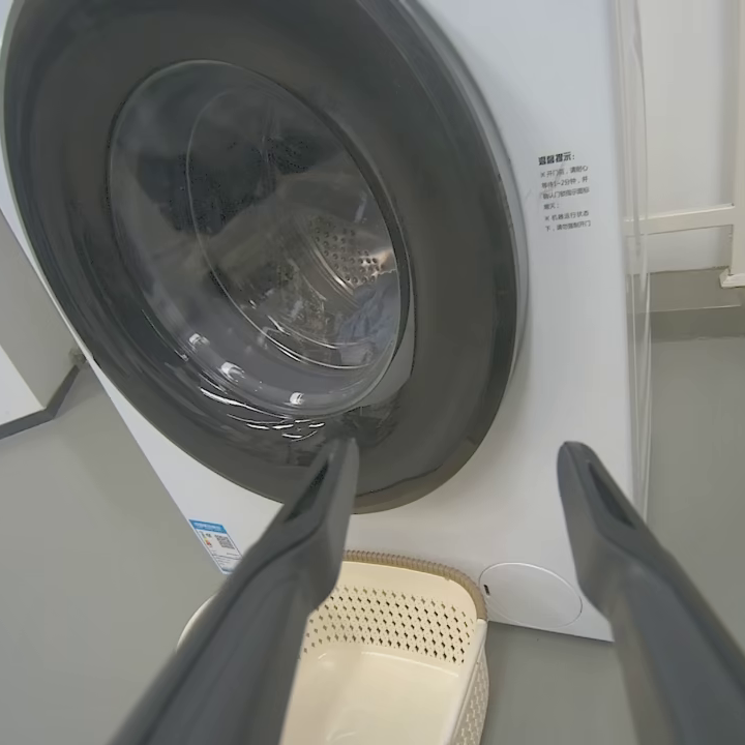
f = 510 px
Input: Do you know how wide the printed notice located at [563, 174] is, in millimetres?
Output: 29 mm
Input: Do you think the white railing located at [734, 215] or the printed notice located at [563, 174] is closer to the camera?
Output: the printed notice
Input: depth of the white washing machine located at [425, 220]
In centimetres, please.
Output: 30.5 cm
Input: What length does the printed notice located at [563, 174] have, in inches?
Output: 1.7 in
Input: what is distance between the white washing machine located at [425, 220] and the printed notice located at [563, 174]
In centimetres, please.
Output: 8.5 cm
